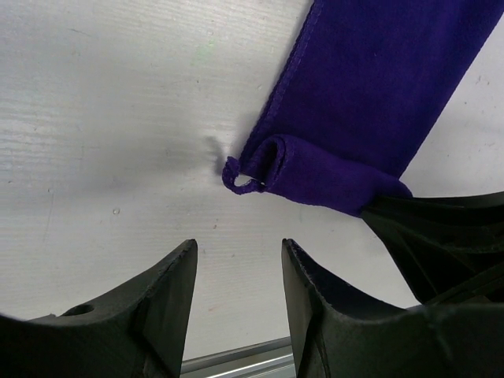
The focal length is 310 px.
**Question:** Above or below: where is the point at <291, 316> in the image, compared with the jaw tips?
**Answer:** below

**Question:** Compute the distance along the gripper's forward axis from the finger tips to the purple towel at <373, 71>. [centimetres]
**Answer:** 11.8 cm

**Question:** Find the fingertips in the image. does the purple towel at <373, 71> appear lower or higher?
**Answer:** higher

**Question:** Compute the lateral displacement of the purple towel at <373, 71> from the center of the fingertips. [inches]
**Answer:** 3.5 in right

